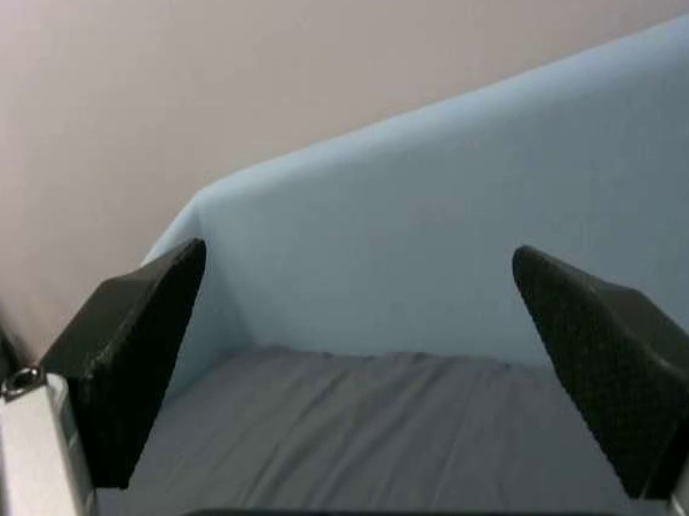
lens-to-bare seat at [401, 438] distance: 589 millimeters
the spot at pixel [553, 9] distance from viewpoint: 676 millimeters
depth to the spot at pixel [397, 441]: 583 millimeters
measured depth of the spot at pixel [52, 75]: 1479 millimeters
the spot at pixel [397, 106] z-depth: 852 millimeters
the bare seat at [401, 438] → the spot at pixel [397, 106] length: 520 millimeters
distant one of the spot at pixel [542, 464], the spot at pixel [118, 263]: the spot at pixel [118, 263]
the spot at pixel [276, 309] distance from viewpoint: 1041 millimeters
